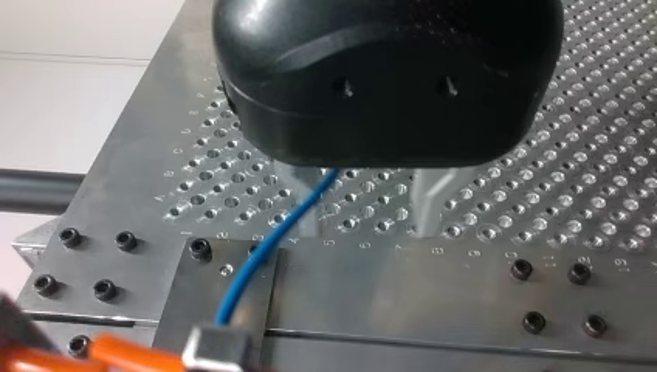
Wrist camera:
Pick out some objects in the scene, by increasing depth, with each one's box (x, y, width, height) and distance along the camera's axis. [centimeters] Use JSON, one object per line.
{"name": "black hex bolt", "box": [67, 335, 24, 23], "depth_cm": 21.9}
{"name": "grey metal plate", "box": [36, 321, 119, 32], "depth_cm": 22.3}
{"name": "black hex bolt", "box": [583, 315, 24, 23], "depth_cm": 23.3}
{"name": "black hex bolt", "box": [522, 312, 25, 23], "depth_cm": 23.3}
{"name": "grey metal plate", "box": [153, 239, 124, 116], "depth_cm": 23.6}
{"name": "black hex bolt", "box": [33, 274, 26, 22], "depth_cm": 23.8}
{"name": "black hex bolt", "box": [93, 279, 25, 23], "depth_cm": 23.9}
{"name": "black hex bolt", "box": [189, 239, 23, 21], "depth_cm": 24.9}
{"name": "black hex bolt", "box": [567, 264, 25, 21], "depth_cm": 25.2}
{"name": "black hex bolt", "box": [510, 259, 23, 22], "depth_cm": 25.3}
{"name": "black hex bolt", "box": [59, 228, 23, 20], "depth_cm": 25.5}
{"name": "black hex bolt", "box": [115, 231, 23, 20], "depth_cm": 25.8}
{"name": "grey metal plate", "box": [20, 0, 637, 358], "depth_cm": 26.6}
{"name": "black metal tube", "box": [0, 169, 84, 46], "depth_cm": 32.0}

